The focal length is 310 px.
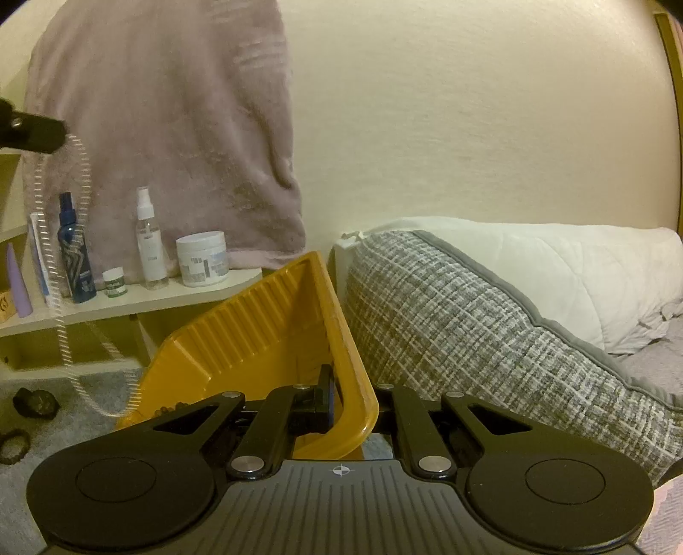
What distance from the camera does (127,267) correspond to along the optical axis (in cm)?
37.4

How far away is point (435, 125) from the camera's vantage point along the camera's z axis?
0.477 m

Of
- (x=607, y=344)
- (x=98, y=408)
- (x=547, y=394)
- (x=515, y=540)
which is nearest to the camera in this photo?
(x=515, y=540)

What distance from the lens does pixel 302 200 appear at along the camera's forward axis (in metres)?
0.464

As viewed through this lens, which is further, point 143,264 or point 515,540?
point 143,264

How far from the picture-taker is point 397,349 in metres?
0.261

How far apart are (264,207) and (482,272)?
283 mm

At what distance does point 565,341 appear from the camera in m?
0.183

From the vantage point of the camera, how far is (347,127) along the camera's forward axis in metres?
0.444

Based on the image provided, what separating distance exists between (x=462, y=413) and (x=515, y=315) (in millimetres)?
173

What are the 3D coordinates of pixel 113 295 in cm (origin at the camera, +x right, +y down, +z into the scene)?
(-30.0, -0.1, 34.3)

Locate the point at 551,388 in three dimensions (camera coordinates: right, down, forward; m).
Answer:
(0.130, 0.057, 0.162)

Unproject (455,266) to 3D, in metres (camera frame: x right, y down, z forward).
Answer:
(0.100, -0.026, 0.270)

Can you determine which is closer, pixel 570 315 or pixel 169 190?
pixel 169 190

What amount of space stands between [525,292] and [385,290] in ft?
0.738

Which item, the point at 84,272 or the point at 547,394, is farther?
the point at 84,272

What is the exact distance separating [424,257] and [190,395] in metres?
0.258

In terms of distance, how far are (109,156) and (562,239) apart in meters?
0.710

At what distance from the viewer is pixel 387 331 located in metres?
0.277

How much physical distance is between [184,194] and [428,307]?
0.332 meters

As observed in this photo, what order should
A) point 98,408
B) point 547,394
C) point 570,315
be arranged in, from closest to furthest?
point 547,394 < point 98,408 < point 570,315

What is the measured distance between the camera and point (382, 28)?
1.285 ft

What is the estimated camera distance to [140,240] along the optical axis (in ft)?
1.109
